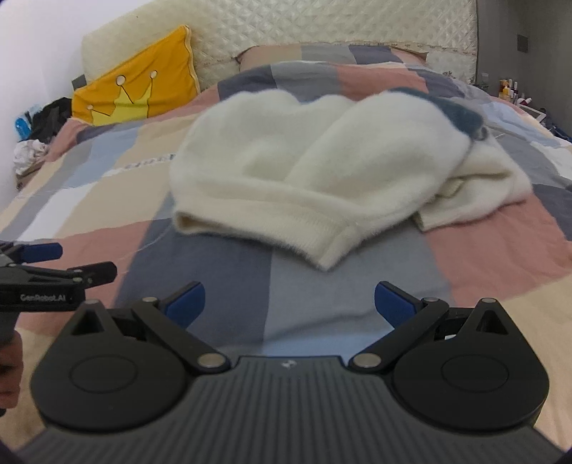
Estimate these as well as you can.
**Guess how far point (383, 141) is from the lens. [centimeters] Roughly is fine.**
23 cm

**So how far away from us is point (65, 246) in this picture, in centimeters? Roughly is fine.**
27 cm

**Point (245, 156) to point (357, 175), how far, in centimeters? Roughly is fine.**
14 cm

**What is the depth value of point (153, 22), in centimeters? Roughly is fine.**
67 cm

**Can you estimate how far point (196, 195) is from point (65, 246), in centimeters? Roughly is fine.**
22 cm

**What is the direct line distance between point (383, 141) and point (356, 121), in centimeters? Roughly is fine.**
4 cm

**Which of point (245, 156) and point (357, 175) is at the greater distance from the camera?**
Point (245, 156)

